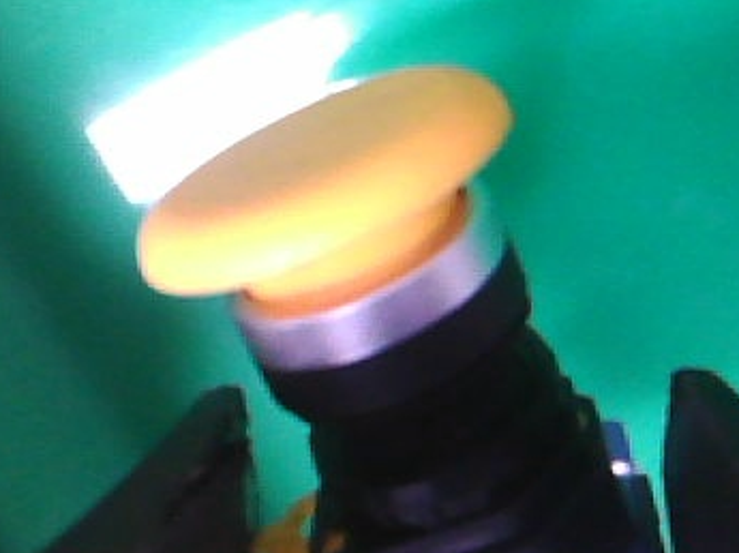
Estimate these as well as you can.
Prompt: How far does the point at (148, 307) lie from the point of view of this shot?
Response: ~160 mm

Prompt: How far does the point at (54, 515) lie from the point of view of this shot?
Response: ~164 mm

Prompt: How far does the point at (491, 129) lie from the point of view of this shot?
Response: ~103 mm

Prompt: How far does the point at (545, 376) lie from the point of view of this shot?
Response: ~106 mm

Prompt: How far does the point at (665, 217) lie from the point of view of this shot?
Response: ~152 mm

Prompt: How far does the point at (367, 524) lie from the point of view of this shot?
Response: ~108 mm

